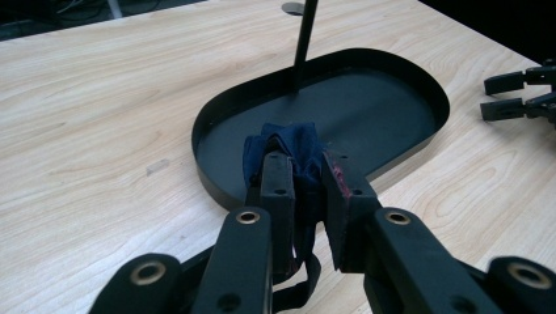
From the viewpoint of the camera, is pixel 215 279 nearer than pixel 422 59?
Yes

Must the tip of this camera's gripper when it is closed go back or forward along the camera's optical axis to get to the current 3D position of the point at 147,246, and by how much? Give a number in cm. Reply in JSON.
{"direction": "forward", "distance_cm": 10.5}

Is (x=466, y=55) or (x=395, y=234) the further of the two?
(x=466, y=55)

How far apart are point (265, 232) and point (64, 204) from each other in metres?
0.240

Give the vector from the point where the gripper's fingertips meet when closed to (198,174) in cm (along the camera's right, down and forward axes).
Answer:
(-8.0, 0.8, 13.9)

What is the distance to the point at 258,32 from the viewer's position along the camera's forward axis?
1.383ft

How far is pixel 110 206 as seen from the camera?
235mm

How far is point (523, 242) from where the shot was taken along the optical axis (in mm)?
252

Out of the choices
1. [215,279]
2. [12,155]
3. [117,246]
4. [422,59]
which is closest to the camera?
[215,279]

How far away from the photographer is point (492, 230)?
256 mm

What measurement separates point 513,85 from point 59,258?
20.24 inches

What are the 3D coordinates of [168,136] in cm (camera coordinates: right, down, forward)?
(-11.0, -2.1, 28.5)

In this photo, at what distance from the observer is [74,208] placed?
230 millimetres

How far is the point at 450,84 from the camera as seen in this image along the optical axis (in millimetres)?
390

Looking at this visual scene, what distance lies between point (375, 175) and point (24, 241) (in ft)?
0.949

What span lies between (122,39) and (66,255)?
288mm

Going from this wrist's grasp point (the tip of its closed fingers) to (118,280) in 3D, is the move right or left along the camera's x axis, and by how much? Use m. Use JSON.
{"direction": "left", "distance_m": 0.041}

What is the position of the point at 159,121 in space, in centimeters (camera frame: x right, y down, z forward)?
(-12.4, -3.8, 29.6)

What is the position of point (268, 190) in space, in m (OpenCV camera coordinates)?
(-0.003, 0.009, 0.079)

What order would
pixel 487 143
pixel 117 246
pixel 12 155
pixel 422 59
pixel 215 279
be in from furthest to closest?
pixel 422 59 > pixel 487 143 > pixel 12 155 > pixel 117 246 > pixel 215 279

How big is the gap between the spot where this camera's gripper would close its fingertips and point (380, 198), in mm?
178

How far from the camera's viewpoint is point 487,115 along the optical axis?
338 mm

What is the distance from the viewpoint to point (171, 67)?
1.151 ft

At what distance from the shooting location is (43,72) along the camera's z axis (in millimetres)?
322

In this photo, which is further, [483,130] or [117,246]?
[483,130]

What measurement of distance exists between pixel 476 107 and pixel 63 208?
46.4cm

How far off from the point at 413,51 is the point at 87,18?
5.636 ft
